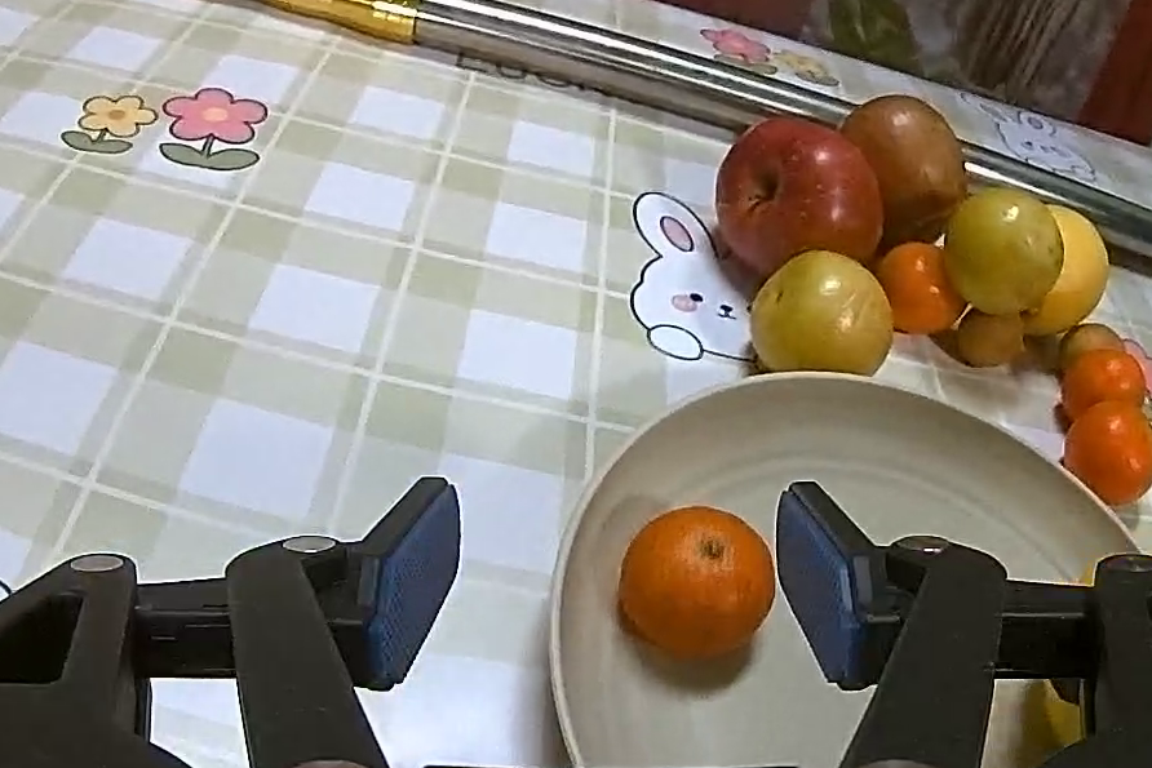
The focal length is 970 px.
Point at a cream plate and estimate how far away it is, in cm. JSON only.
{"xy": [905, 464], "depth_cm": 29.3}
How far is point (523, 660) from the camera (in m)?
0.221
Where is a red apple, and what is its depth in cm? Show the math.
Position in the image: (798, 185)
Opposite edges: (716, 204), (876, 181)
Span in pixels = sqrt((876 - 716)^2 + (204 - 181)^2) = 162 px
True span ≈ 6.0 cm
Distance = focal length * true span / span in pixels = 970 * 6.0 / 162 = 35.9 cm
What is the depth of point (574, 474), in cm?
27.2
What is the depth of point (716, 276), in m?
0.362
